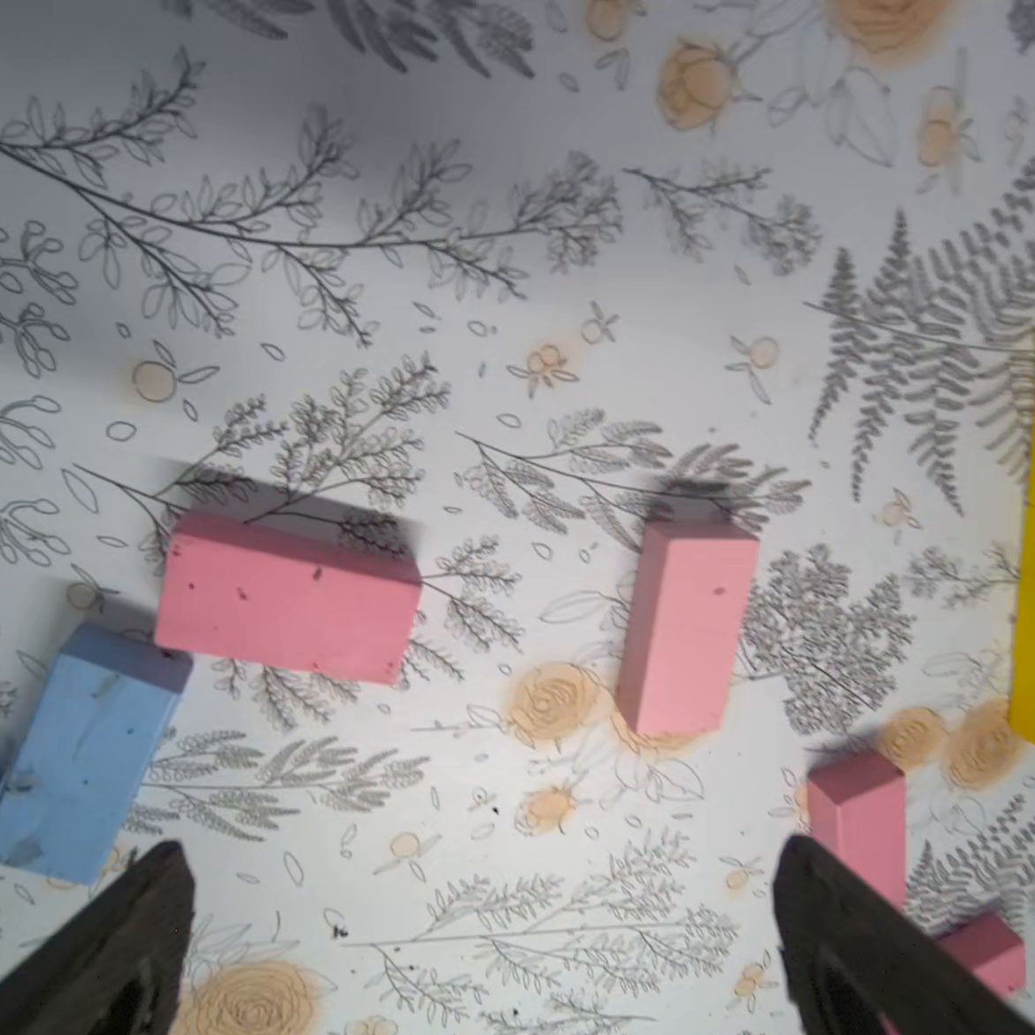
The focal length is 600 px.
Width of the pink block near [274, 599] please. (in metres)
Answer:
roughly 0.031 meters
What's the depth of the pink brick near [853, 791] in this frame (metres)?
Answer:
roughly 0.210 meters
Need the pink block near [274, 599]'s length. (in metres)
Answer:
roughly 0.059 meters
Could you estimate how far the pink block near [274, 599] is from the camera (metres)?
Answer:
roughly 0.146 meters
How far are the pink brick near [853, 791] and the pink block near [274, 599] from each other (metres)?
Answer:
roughly 0.205 meters
